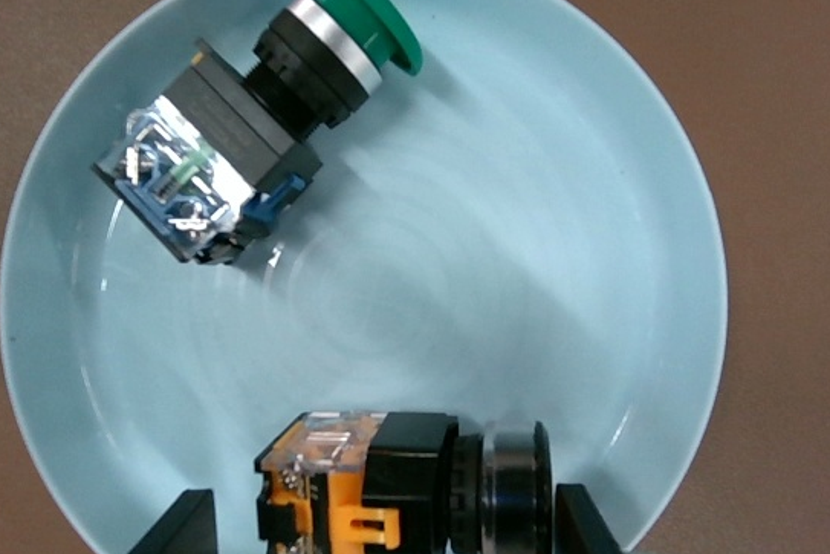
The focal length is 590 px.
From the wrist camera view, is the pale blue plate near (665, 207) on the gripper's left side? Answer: nope
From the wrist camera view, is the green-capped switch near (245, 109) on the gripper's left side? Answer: yep
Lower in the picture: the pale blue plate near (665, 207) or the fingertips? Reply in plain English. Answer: The fingertips are lower in the picture.
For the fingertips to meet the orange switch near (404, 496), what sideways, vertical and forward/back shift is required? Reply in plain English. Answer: Seen from the gripper's frame, the fingertips reach the orange switch near (404, 496) by moving 0.006 m to the right, 0.016 m up and 0.031 m back.
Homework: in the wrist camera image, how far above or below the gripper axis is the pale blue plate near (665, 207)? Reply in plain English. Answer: Aligning the fingers with the pale blue plate near (665, 207), as seen in the wrist camera, takes a vertical move of 0.081 m up.
